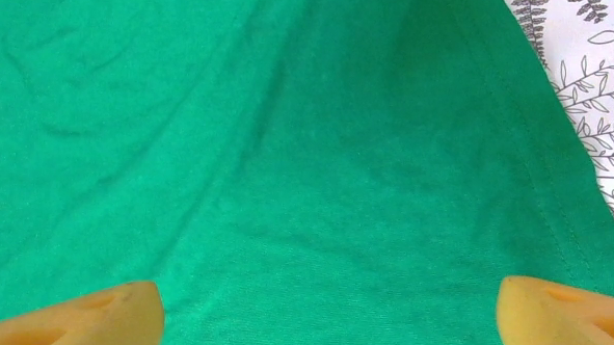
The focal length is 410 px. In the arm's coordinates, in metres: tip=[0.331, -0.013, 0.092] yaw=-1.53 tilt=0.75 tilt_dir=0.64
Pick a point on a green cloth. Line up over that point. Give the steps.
Green cloth: at (276, 107)
Where the gripper would land: (419, 259)
Gap right in the picture ≈ -0.066 m
Gap up in the picture ≈ 0.071 m
Picture right, in the arm's axes = (cos(yaw), sin(yaw)) = (cos(-1.53), sin(-1.53)) = (0.041, -0.999)
Picture up, in the arm's axes = (-sin(yaw), cos(yaw)) = (0.999, 0.041)
Move = gap right × picture right + gap up × picture up = -0.066 × (0.041, -0.999) + 0.071 × (0.999, 0.041) = (0.068, 0.069) m
Goal = tip + move = (0.331, -0.013) + (0.068, 0.069) = (0.399, 0.056) m
Distance to move = √(0.068² + 0.069²) = 0.097 m
Lined up to begin with (within 0.02 m)? 0.097 ≥ 0.02, so no
